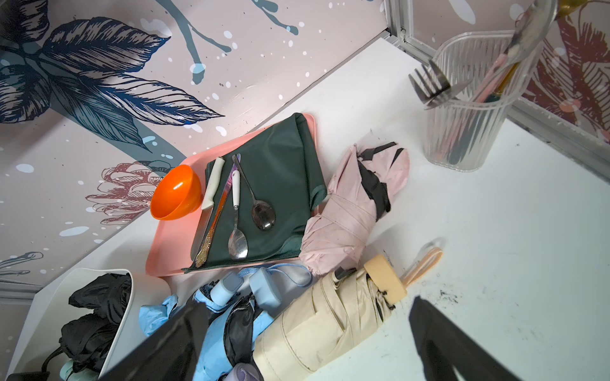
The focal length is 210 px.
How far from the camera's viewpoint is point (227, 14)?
1.305 feet

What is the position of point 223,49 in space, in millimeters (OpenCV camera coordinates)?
(-166, -262, 432)

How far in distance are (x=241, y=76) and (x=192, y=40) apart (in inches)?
4.10

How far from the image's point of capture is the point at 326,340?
211 mm

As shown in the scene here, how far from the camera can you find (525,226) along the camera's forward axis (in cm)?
22.3

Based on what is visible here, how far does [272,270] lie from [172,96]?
0.408 m

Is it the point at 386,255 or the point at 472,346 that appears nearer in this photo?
the point at 472,346

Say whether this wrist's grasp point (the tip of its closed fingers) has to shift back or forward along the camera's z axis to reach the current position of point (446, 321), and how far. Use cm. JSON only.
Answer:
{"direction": "back", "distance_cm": 1.9}

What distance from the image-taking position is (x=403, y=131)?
33.4cm

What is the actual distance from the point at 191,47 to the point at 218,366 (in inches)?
19.30

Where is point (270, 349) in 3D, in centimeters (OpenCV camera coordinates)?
(-3.7, 15.5, 22.1)

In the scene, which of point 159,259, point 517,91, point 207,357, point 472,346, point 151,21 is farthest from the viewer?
point 159,259

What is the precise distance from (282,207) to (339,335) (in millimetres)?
193

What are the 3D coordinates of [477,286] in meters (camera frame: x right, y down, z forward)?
(0.176, 0.094, 0.219)

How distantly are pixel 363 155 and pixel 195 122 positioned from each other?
41.6 cm

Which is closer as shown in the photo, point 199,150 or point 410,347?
point 410,347

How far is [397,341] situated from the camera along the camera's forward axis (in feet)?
0.742

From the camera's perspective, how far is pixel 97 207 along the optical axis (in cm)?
55.4

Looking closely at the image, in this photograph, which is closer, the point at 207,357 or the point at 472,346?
the point at 472,346

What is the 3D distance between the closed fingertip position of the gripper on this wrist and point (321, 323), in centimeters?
13.8

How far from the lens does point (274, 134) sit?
1.358ft

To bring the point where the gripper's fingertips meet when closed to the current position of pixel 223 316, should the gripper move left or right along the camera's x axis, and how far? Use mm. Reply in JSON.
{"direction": "left", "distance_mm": 104}

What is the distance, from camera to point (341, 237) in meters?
0.249

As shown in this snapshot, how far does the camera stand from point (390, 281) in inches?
8.50

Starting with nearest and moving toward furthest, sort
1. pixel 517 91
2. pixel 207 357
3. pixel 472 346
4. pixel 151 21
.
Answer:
pixel 472 346, pixel 517 91, pixel 207 357, pixel 151 21

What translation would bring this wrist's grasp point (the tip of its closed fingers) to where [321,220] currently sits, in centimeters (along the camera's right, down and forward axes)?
(1.9, -1.3, 17.2)

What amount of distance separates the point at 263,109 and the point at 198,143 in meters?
0.183
